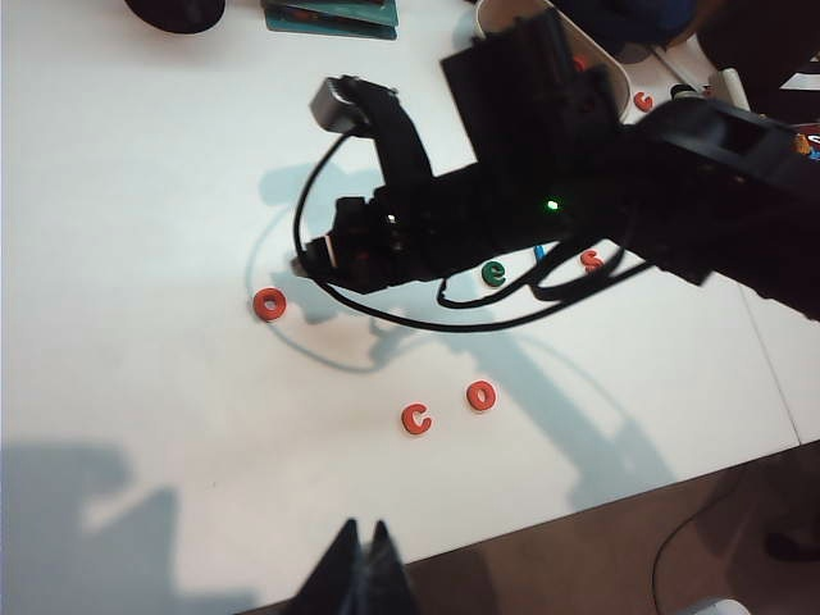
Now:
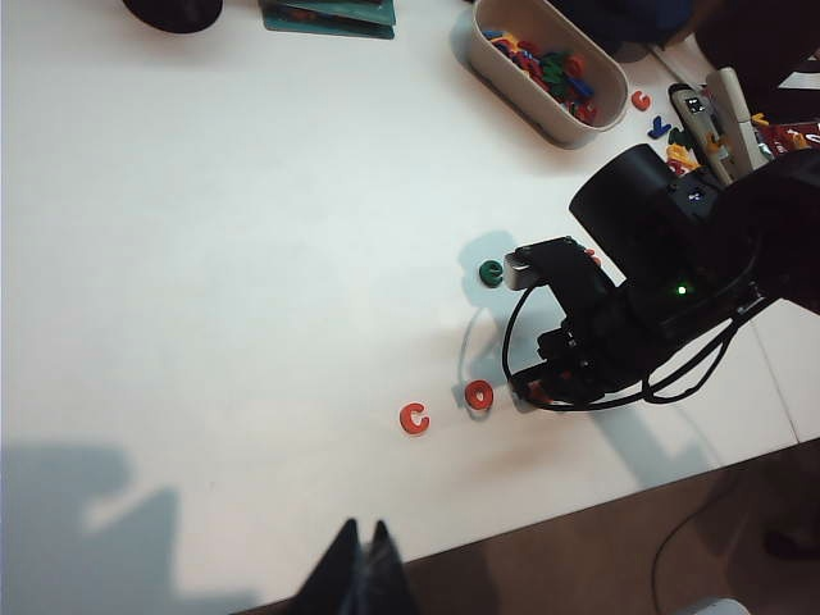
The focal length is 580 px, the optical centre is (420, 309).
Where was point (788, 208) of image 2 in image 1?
moved
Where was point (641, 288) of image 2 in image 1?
moved
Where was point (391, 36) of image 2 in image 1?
[393, 37]
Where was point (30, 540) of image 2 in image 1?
[30, 540]
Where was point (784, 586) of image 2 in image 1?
[785, 587]
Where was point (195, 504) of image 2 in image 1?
[195, 504]
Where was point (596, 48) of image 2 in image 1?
[598, 48]
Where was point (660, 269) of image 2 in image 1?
moved
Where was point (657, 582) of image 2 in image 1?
[658, 583]
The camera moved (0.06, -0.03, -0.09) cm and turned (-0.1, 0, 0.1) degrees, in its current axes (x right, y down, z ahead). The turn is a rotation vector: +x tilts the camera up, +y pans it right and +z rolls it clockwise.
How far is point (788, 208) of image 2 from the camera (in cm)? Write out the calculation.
In image 1: it moved, so can't triangulate
Estimated depth ≈ 26.6 cm
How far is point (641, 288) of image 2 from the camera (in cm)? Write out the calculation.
In image 1: it moved, so can't triangulate
Estimated depth ≈ 35.3 cm
